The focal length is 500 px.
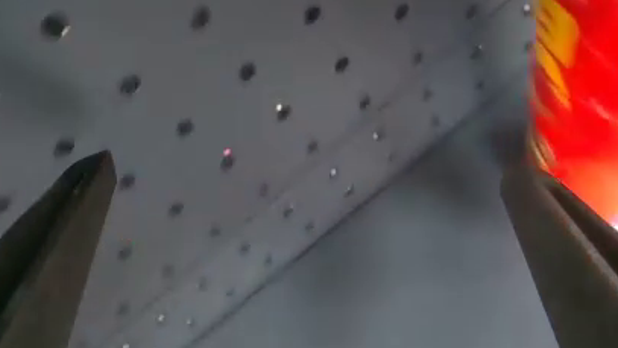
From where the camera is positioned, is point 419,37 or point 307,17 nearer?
point 307,17

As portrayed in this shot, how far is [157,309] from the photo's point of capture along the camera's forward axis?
0.205 metres

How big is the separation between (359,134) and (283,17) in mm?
68

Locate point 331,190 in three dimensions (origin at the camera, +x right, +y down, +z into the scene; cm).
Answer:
(0.9, 0.7, 21.1)

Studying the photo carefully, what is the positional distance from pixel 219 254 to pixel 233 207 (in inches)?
1.01

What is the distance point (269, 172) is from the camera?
7.31 inches

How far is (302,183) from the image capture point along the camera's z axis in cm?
19.9

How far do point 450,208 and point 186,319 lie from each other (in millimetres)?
127

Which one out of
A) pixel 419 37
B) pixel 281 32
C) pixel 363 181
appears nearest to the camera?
pixel 281 32

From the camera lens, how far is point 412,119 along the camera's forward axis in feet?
0.686

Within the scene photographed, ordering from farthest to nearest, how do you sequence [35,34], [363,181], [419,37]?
[363,181] > [419,37] > [35,34]

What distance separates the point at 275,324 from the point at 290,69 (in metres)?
0.120

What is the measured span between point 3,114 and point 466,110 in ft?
0.594

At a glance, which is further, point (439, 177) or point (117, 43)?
point (439, 177)

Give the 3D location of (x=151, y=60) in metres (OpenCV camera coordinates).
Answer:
(-0.041, -0.030, 0.129)

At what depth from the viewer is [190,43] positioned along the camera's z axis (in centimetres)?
13.2

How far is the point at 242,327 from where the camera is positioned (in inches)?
8.97

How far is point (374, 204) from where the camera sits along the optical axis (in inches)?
8.94

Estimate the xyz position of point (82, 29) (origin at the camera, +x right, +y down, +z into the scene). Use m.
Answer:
(-0.052, -0.033, 0.113)

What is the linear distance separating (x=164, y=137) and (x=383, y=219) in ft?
0.367

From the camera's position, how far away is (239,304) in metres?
0.232

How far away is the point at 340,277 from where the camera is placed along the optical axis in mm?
220

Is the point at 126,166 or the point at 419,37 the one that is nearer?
the point at 126,166
